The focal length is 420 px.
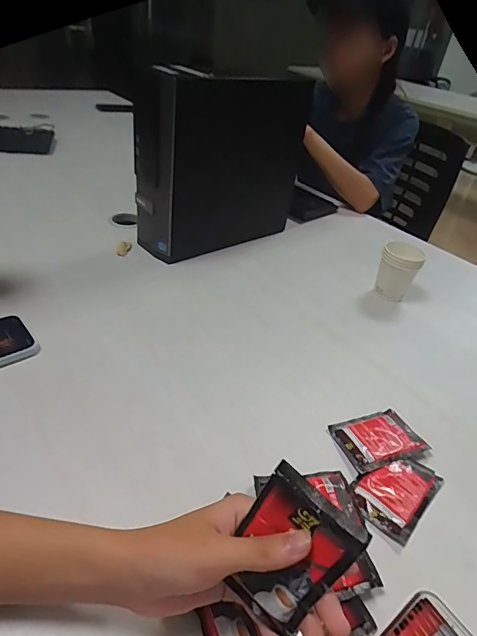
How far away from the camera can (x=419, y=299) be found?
2.437 feet

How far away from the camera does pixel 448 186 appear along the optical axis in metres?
1.27

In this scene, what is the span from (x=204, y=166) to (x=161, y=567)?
1.995ft

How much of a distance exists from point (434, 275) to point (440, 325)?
112 millimetres

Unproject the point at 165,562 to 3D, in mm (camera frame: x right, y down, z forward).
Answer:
(-46, 155, 264)

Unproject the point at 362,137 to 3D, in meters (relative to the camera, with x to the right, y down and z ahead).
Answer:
(0.334, -0.487, 1.129)

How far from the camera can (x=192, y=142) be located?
650mm

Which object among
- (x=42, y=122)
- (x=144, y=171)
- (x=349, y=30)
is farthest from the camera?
(x=42, y=122)

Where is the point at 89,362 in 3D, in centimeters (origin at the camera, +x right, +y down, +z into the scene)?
(-19.2, 5.8, 53.9)

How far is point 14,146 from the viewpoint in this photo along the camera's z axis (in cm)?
96.3

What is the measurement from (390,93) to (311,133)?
1.128ft

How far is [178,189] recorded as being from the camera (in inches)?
26.41

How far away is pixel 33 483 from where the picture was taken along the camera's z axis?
1.625 feet

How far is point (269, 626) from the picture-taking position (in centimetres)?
27.6

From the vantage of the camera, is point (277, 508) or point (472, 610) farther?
point (472, 610)

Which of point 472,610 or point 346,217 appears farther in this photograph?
point 346,217

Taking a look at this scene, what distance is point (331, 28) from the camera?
3.168 ft

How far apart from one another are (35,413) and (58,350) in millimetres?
83

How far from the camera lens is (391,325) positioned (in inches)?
27.73

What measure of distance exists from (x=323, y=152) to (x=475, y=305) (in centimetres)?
43.2

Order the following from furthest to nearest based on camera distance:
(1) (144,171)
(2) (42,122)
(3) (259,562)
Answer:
(2) (42,122), (1) (144,171), (3) (259,562)

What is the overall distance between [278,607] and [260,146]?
71.4 cm

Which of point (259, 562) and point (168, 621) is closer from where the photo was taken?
point (259, 562)
